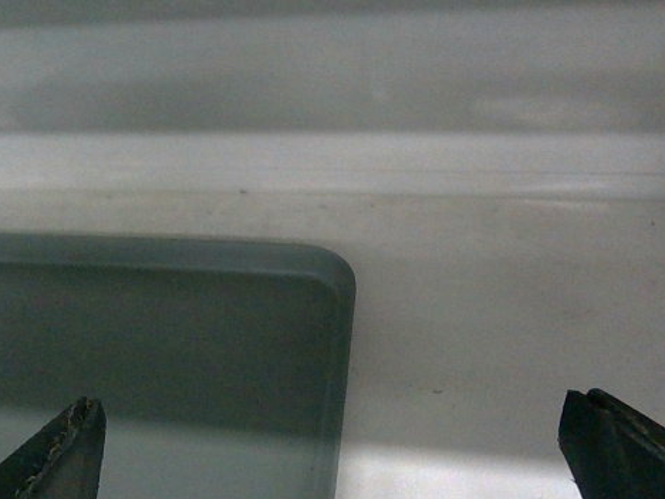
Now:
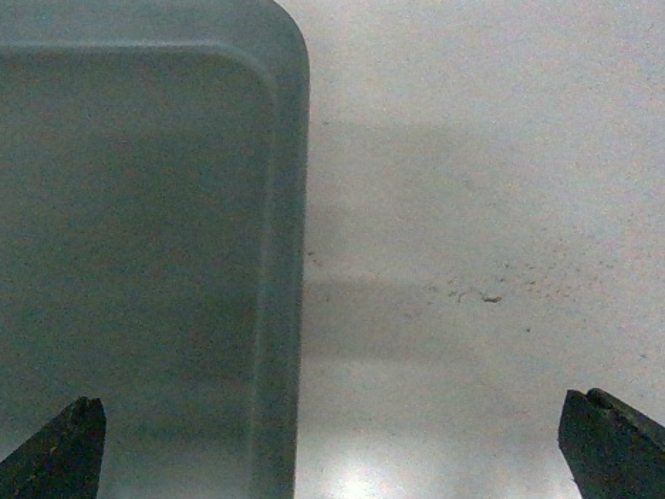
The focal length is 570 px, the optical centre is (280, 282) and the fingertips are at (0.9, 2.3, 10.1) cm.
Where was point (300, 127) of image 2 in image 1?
[349, 313]
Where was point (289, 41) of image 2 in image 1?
[346, 274]
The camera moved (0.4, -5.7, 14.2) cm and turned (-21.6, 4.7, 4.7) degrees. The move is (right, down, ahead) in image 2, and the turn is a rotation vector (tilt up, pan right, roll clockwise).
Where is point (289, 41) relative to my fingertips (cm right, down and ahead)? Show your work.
In image 1: (346, 274)
Lens distortion: small
Corrected for the turn = (346, 274) rotated by (21.6, -4.7, -4.7) degrees = (292, 44)
Shift in x = 292 - 289 = 3 px, too small to triangulate
Depth ≈ 15.4 cm
Right of the camera = (x - centre x) * depth / focal length = (289 - 280) * 15.4 / 570 = 0.2 cm
Down from the camera = (y - centre y) * depth / focal length = (41 - 282) * 15.4 / 570 = -6.5 cm
Offset = (right, down, depth) - fingertips = (0.2, -6.5, 15.4) - (0.9, 2.3, 10.1) = (-0.7, -8.8, 5.3) cm
Would the fingertips close on that exact spot? no
